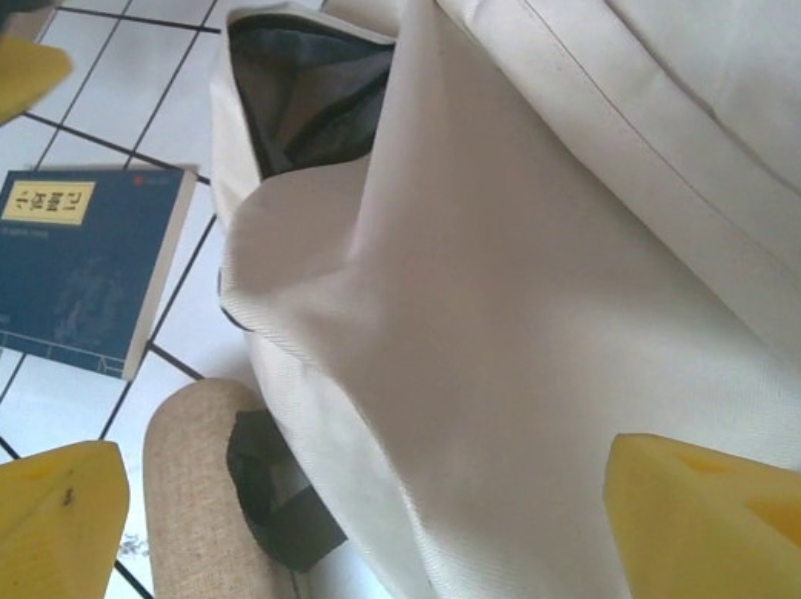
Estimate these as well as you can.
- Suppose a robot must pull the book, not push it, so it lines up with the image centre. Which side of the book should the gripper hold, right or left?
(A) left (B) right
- B
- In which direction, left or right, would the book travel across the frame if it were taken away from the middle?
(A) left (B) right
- A
